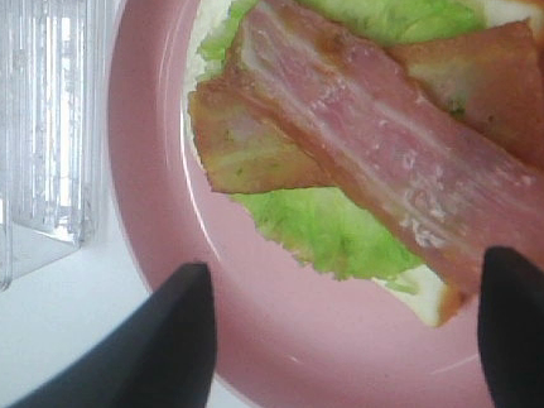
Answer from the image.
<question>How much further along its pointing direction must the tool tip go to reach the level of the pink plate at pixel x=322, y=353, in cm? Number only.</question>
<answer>10.6</answer>
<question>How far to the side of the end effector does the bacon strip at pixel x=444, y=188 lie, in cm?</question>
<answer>right: 3.4</answer>
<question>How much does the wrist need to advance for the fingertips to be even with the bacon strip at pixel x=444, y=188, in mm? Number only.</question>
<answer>68</answer>
